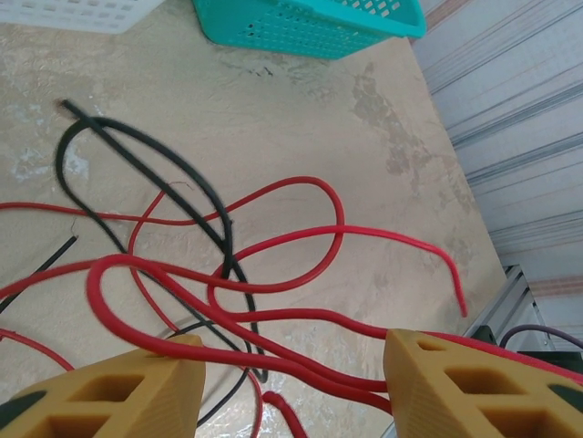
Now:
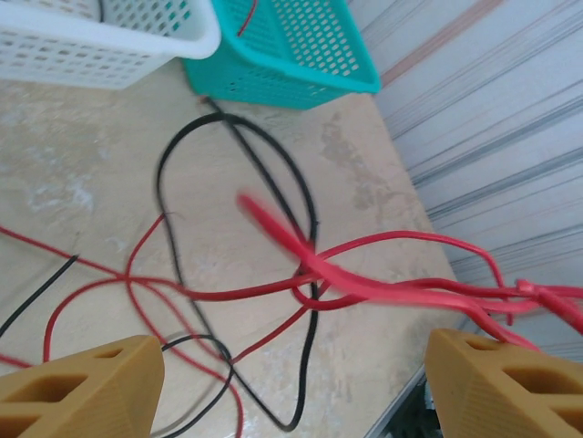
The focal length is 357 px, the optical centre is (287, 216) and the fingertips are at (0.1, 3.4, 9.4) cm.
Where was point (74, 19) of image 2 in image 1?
out of view
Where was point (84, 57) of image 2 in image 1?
out of view
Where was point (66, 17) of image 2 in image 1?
out of view
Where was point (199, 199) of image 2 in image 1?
[213, 165]
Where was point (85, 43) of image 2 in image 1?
out of view
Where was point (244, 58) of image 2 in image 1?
out of view
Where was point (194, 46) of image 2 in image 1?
out of view
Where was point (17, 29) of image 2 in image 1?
out of view
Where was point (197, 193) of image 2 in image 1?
[209, 158]
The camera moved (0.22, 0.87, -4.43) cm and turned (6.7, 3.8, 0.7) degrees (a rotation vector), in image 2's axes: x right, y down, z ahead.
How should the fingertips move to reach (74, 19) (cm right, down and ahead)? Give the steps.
In image 1: out of view, so can't triangulate
Estimated depth ≈ 19.8 cm
Right of the camera ≈ -12.1 cm
Down from the camera ≈ -11.1 cm
Offset = (right, down, depth) − fingertips = (-12.1, -11.1, 19.8) − (0.1, 3.4, 9.4) = (-12.2, -14.5, 10.4) cm
Between the fingers? no
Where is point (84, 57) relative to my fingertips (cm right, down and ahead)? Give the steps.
In image 1: out of view, so can't triangulate
Estimated depth ≈ 24.3 cm
Right of the camera ≈ -14.1 cm
Down from the camera ≈ -11.0 cm
Offset = (right, down, depth) − fingertips = (-14.1, -11.0, 24.3) − (0.1, 3.4, 9.4) = (-14.2, -14.4, 14.9) cm
Between the fingers? no
